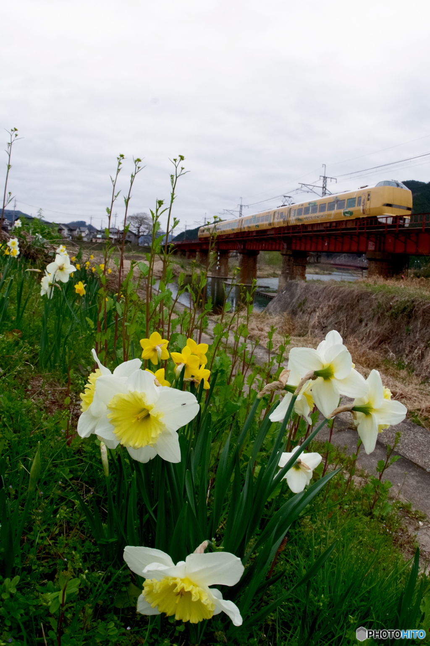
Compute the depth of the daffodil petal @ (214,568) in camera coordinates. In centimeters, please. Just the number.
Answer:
35.7
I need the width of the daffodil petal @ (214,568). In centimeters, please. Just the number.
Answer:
2.6
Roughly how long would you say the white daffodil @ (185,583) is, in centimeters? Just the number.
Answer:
9.4
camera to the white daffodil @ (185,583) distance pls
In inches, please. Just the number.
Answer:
14.0
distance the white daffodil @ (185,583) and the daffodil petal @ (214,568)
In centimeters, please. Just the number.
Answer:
2.5
